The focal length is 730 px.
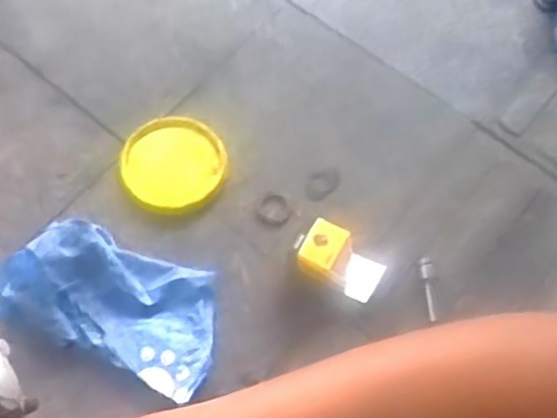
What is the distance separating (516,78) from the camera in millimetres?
914

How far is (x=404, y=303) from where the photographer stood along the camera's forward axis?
764mm

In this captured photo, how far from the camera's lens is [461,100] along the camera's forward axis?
2.937 ft

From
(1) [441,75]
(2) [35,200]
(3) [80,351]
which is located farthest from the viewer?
(1) [441,75]

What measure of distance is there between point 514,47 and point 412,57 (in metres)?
0.133

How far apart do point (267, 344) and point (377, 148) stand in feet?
0.855

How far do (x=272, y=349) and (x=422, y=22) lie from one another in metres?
0.485

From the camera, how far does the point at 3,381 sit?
59.0cm

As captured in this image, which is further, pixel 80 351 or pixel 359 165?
pixel 359 165

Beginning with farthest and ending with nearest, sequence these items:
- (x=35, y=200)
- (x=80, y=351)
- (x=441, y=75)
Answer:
(x=441, y=75), (x=35, y=200), (x=80, y=351)

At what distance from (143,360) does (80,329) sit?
0.236 ft

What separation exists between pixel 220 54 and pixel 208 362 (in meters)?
0.394

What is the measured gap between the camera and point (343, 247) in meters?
0.762

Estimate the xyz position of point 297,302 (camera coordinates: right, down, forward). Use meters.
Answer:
(0.020, 0.099, 0.771)

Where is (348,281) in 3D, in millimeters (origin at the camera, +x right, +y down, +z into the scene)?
(72, 76, 761)

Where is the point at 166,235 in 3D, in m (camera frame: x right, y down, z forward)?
(-0.129, 0.031, 0.826)

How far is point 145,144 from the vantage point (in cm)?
85.1

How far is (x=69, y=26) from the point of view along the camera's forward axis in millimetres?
925

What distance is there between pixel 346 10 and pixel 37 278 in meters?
0.518

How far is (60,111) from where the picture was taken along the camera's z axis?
867 millimetres

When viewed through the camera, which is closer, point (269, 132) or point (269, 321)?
point (269, 321)

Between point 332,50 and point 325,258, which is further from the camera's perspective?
point 332,50

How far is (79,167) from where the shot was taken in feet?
2.732
